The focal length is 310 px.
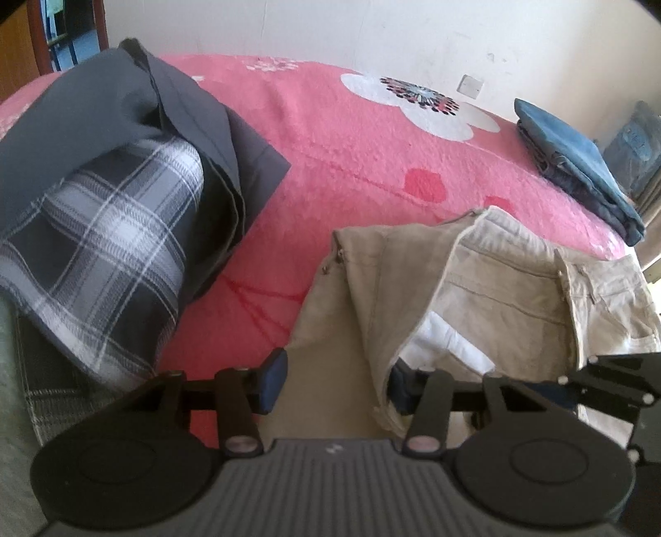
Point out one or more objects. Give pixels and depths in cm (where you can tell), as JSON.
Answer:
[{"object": "pink bed cover", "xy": [350, 157], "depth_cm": 28.5}, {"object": "wooden door", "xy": [25, 46]}, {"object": "plaid shirt", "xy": [103, 186], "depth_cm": 10.9}]

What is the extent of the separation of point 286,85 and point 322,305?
0.325 m

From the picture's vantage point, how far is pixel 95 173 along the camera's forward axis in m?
0.107

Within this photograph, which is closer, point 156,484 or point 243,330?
point 156,484

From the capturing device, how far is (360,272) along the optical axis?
18.9 centimetres

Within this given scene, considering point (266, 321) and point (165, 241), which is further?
point (266, 321)

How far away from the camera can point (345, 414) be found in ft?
0.546

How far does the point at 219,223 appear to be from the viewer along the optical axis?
166 mm

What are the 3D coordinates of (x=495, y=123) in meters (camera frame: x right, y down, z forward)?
(0.262, -0.258, 0.399)

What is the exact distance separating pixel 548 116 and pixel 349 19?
86.8 cm

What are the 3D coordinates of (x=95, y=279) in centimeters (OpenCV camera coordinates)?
(-10.2, -0.1, 10.2)

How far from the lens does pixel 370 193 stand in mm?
262

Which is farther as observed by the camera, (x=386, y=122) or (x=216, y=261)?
(x=386, y=122)

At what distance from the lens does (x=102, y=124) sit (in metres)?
0.114

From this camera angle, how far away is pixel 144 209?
12.2 cm

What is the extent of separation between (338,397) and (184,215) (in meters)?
0.133

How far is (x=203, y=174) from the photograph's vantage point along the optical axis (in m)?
0.162

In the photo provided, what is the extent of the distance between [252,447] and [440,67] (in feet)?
4.133
